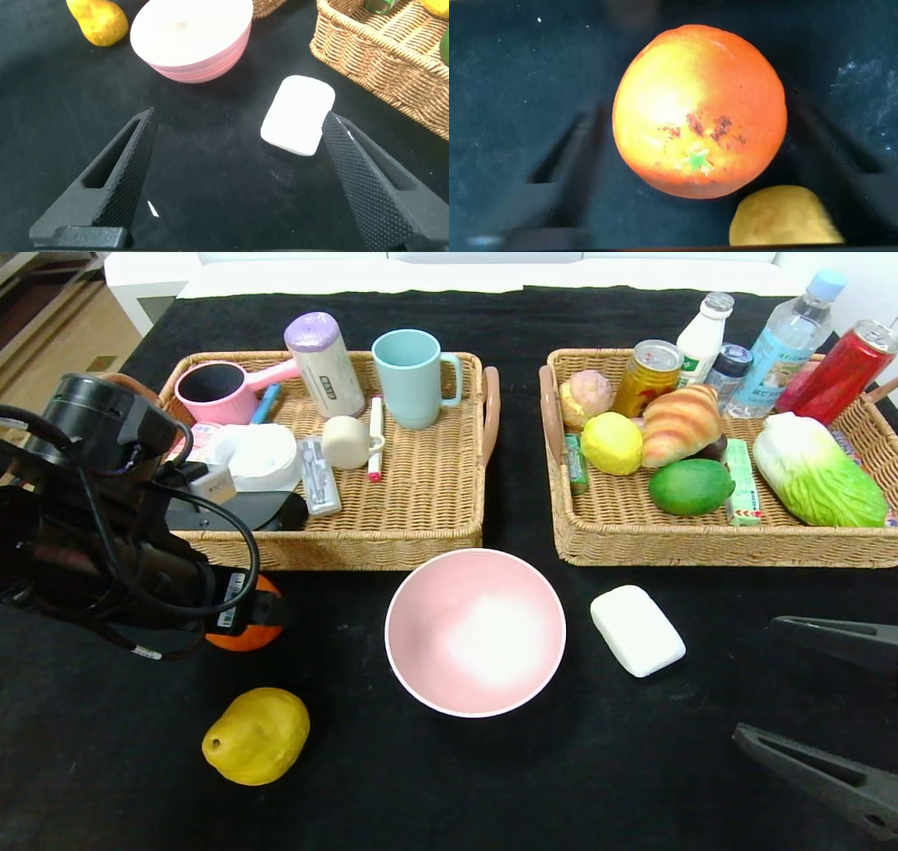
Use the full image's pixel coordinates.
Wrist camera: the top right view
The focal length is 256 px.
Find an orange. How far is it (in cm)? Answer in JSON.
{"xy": [700, 110], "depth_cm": 7.7}
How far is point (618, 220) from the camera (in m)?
0.189
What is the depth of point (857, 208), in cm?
7.2
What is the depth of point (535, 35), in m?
0.133
